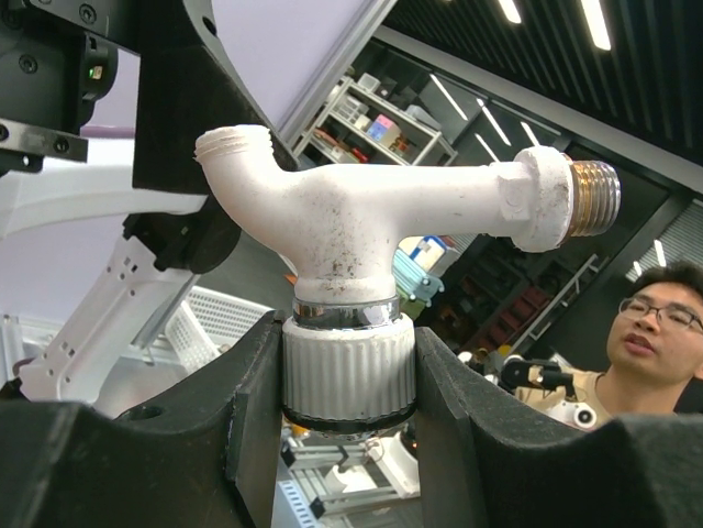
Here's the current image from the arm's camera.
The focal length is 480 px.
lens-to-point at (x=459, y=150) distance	4540 millimetres
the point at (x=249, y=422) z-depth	82 millimetres
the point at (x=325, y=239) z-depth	118 millimetres
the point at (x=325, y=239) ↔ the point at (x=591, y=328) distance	4148 millimetres
